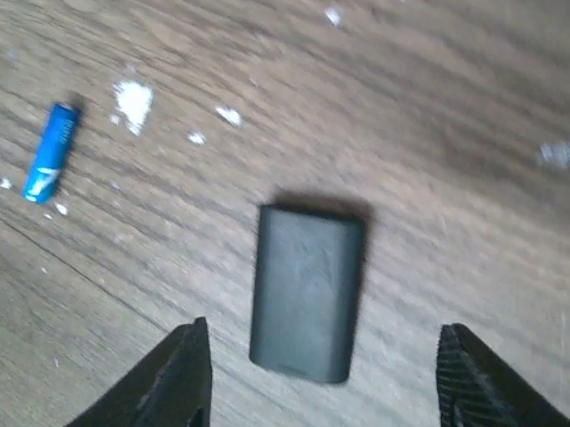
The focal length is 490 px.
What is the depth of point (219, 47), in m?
0.18
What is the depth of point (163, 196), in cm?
19.5
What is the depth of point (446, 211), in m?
0.16
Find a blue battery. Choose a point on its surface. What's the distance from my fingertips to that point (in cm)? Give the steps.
Where the fingertips would meet: at (343, 353), depth ≈ 9.5 cm
Blue battery: at (63, 119), depth ≈ 19.6 cm
Forward = object depth - fingertip depth = 19.6 - 9.5 = 10.1 cm
Right of the fingertips ≈ -11.1 cm
Down from the fingertips ≈ -5.7 cm
Total distance = √(forward² + right² + down²) = √(10.1² + (-11.1)² + (-5.7)²) = 16.1 cm
